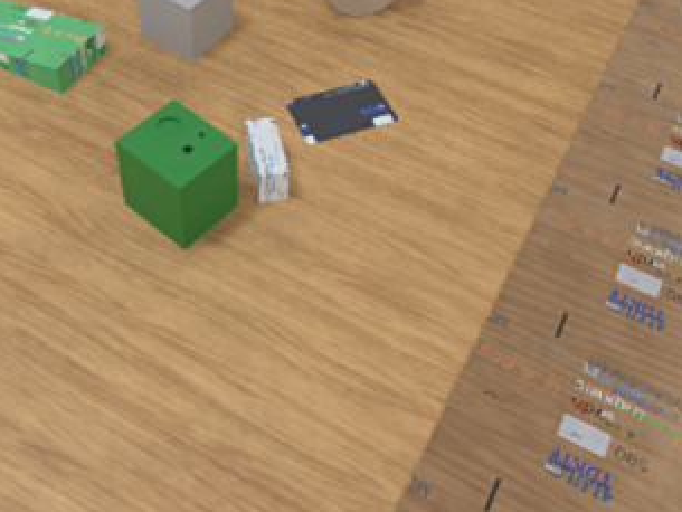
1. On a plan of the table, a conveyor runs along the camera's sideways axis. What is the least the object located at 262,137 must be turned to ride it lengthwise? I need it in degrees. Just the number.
76
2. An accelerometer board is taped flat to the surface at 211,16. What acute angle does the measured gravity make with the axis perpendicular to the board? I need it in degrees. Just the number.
90
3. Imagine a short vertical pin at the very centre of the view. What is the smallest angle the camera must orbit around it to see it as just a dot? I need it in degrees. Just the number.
36
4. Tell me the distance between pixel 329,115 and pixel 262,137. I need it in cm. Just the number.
9
